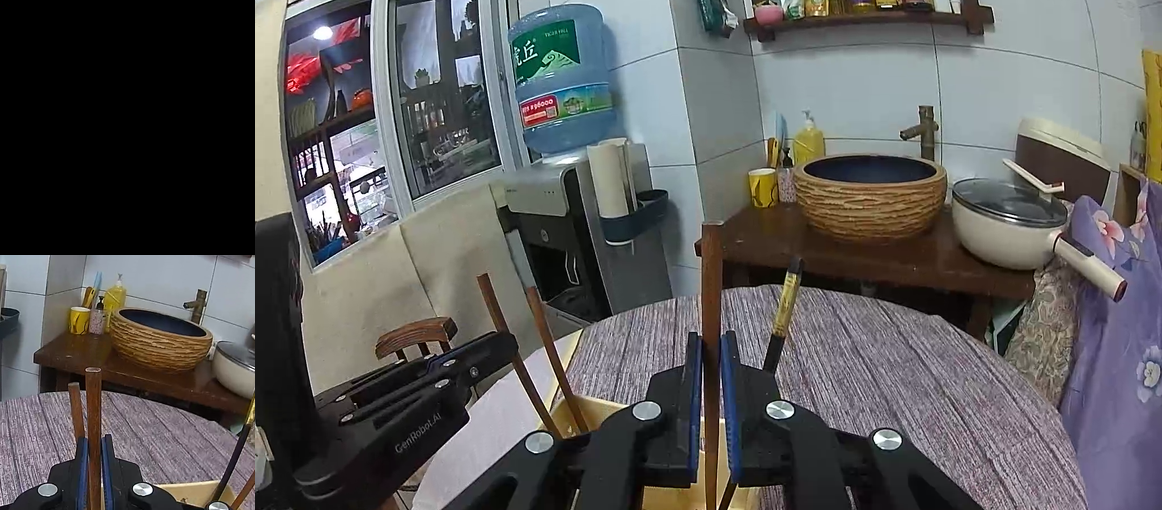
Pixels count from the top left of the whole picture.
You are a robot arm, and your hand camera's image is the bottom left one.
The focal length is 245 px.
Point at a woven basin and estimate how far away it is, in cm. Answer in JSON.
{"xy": [159, 343], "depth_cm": 70.5}
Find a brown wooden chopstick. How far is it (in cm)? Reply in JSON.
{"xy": [93, 411], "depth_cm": 11.7}
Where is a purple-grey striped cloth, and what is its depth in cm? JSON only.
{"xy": [22, 443], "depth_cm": 40.8}
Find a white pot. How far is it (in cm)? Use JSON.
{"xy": [242, 370], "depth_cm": 65.0}
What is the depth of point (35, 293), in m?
0.77
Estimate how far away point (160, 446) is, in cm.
45.9
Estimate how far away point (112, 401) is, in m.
0.58
